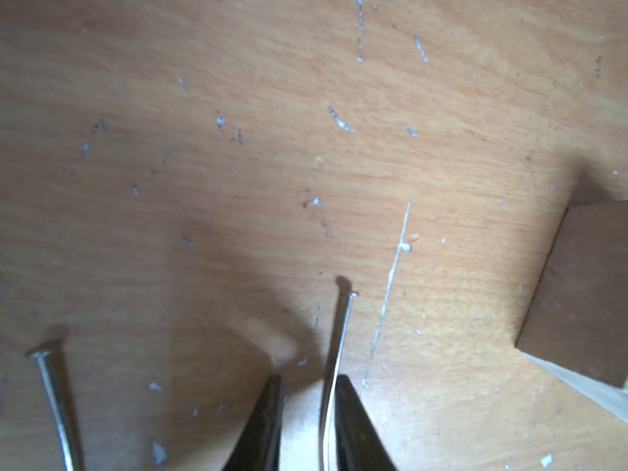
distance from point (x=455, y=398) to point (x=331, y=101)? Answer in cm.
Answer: about 13 cm
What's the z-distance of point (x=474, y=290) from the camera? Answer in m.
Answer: about 0.13 m
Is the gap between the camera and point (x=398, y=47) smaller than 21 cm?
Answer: yes
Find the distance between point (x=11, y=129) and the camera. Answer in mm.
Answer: about 71 mm
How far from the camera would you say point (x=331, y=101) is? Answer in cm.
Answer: about 10 cm
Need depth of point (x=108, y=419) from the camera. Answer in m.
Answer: about 0.08 m
